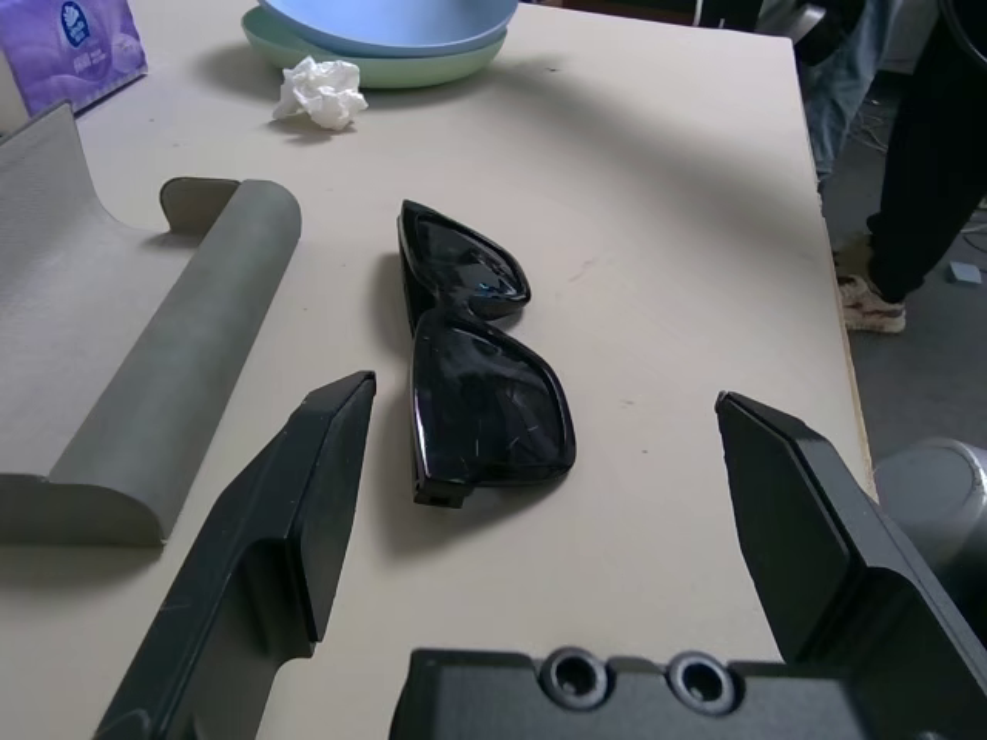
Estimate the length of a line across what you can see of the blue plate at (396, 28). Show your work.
Physical size ≈ 14.0 cm
Opposite edges: (292, 28), (503, 28)
Size in the image = 503 − 292 = 211 px
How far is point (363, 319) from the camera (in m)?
0.234
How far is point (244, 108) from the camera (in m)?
0.376
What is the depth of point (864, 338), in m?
1.444
